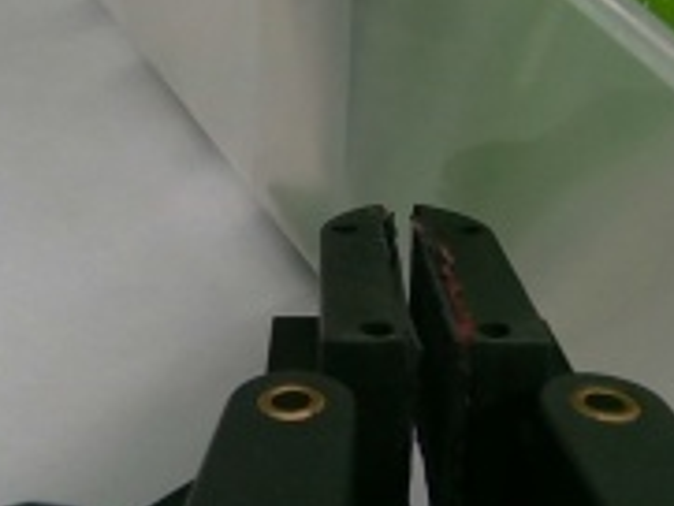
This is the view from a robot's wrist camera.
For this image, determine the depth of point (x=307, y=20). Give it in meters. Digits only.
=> 0.116
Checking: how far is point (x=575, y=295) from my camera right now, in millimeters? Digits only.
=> 95
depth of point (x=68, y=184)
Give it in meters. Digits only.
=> 0.163
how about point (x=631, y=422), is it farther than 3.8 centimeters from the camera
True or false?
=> True
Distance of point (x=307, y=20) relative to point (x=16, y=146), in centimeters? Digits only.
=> 8.1
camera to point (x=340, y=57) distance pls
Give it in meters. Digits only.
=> 0.115
